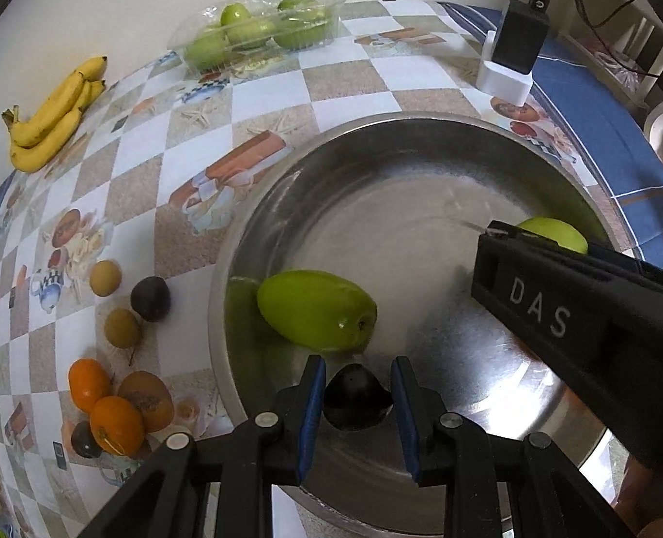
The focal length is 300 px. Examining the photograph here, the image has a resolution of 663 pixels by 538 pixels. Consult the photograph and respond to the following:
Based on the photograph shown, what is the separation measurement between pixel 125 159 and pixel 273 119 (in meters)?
0.155

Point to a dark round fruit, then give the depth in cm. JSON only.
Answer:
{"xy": [357, 397], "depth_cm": 10.6}

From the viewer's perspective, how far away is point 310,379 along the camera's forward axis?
0.097 meters

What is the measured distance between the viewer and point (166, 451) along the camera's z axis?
0.058m

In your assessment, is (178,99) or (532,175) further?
(178,99)

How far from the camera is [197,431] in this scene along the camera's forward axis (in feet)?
0.462

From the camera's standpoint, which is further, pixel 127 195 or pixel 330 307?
pixel 127 195

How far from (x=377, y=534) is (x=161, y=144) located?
1.033 feet

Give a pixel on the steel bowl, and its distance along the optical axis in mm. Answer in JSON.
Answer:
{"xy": [271, 197], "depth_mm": 152}

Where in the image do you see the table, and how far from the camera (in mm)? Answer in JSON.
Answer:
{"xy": [155, 138], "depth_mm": 228}

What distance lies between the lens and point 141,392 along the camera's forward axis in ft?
0.496

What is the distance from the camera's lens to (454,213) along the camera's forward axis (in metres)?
0.170

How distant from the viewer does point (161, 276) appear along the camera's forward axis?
17.7 centimetres

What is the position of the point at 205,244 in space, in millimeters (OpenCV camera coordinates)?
(-82, -16, 181)

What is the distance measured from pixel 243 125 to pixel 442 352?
0.723ft

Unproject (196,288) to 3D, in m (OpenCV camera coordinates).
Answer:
(-0.084, 0.011, 0.171)

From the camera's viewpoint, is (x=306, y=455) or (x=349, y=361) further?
(x=349, y=361)

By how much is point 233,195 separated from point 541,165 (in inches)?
8.10

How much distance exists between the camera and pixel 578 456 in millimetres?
88

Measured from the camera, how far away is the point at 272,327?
14.0 centimetres
